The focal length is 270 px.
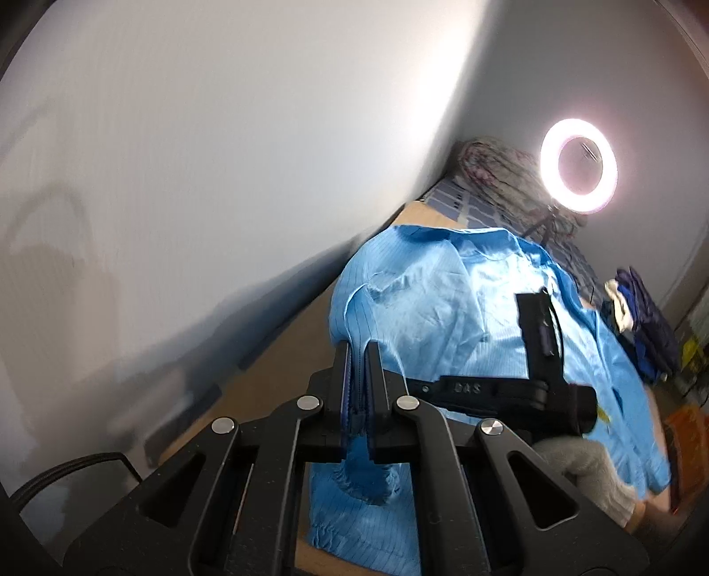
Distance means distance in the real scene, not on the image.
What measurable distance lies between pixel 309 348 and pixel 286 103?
0.21m

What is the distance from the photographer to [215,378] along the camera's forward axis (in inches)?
8.27

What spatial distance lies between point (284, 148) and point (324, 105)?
0.05 m

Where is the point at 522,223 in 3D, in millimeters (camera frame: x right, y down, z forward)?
(769, -269, 1078)

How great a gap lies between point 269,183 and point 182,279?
0.279 ft

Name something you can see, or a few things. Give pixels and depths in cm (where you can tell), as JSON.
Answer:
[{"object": "tan wooden table", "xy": [283, 354], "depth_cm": 24.4}, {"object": "white wall", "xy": [221, 155], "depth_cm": 11.6}, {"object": "lit ring light", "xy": [578, 166]}, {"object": "large light-blue pinstriped garment", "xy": [448, 305], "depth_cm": 35.2}]

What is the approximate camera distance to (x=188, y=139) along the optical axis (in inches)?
3.61

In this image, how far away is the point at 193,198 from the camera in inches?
4.50

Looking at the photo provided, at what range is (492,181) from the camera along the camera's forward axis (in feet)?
3.58

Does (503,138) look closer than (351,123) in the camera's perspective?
No

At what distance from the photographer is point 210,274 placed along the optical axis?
158 mm

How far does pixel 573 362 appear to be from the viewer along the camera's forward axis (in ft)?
1.21

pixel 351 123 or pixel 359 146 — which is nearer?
pixel 351 123

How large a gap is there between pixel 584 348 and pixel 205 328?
2.172ft

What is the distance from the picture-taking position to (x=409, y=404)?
7.5 centimetres

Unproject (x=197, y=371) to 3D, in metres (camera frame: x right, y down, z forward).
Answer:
(-0.129, 0.073, 0.181)

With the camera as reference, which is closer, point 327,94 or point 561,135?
point 327,94

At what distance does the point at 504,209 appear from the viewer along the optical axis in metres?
1.12
